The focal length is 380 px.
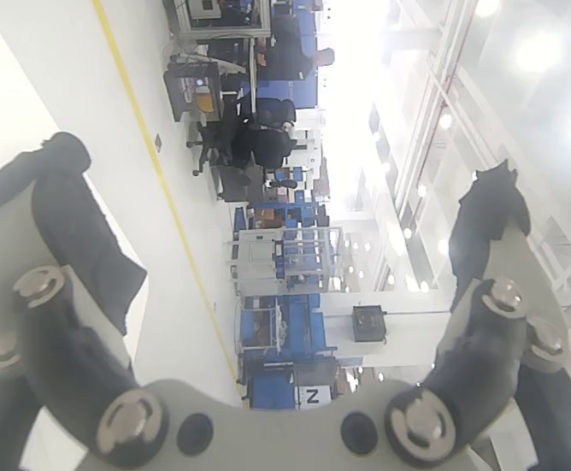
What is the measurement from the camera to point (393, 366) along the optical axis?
595.6 centimetres

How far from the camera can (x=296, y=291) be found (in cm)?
605.2

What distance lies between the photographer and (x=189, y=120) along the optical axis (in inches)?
142.61

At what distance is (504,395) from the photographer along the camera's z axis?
0.084m

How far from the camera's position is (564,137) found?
377.5cm

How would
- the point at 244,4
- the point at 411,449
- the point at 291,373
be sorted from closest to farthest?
the point at 411,449 → the point at 244,4 → the point at 291,373

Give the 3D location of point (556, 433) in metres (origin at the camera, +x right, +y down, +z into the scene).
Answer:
(0.056, 0.039, 0.087)

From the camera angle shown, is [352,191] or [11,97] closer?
[11,97]

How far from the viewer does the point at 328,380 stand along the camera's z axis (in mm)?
6016

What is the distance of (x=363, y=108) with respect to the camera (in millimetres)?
6652

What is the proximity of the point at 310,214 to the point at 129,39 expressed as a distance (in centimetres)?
427.4

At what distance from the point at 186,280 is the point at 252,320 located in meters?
2.718

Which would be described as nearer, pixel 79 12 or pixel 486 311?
pixel 486 311

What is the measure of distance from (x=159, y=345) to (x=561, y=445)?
3.090 metres

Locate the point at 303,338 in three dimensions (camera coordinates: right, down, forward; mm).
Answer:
(264, 1402, 5904)

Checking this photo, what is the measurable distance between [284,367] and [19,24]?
5.488 m

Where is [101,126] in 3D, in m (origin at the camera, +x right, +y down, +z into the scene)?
(-0.964, -0.579, 1.918)

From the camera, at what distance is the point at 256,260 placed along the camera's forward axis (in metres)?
5.821

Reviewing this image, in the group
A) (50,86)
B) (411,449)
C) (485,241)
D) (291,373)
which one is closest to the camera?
(411,449)

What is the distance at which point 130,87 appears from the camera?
2.235m

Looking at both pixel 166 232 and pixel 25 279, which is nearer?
pixel 25 279

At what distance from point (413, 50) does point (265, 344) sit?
527.8 cm

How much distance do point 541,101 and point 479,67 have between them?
1.288 meters
